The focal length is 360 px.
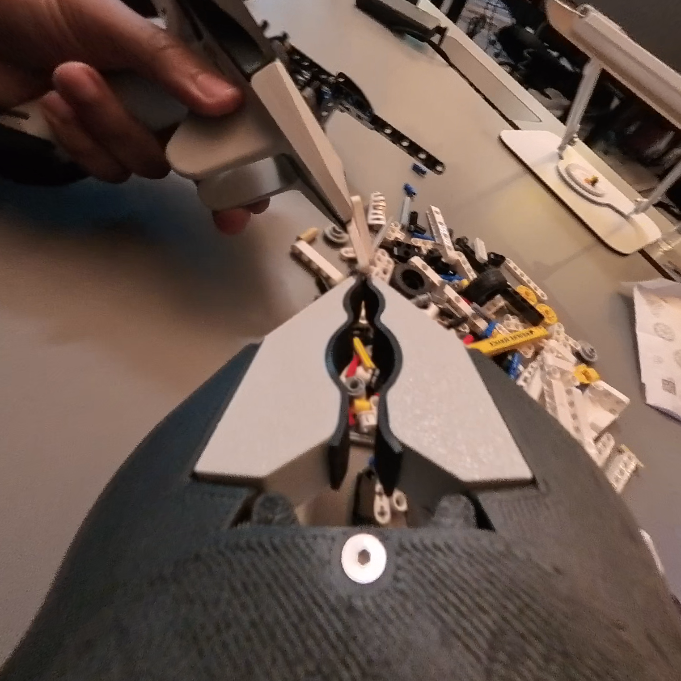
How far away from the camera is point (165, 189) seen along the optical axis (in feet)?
0.734

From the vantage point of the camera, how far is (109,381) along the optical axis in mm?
164

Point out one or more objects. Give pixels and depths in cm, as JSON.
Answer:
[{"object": "stand", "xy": [587, 177], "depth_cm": 43.1}]

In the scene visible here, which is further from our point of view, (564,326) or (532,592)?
(564,326)

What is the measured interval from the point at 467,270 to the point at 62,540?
0.264 meters

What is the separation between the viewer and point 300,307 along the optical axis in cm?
21.2

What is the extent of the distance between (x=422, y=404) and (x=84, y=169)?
19.2cm

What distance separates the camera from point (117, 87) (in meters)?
0.153

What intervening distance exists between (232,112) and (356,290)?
9.4cm

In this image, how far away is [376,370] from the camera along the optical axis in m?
0.198

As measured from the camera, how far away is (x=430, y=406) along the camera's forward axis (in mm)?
78

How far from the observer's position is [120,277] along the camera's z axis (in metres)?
0.188

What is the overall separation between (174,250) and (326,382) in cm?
16.1

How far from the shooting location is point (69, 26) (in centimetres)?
13.8

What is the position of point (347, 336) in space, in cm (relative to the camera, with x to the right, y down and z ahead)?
(0.3, -0.2, 10.5)

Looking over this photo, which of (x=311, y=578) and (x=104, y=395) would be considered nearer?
(x=311, y=578)

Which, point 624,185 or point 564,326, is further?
point 624,185

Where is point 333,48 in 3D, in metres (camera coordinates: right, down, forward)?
(-0.007, -0.360, 0.412)
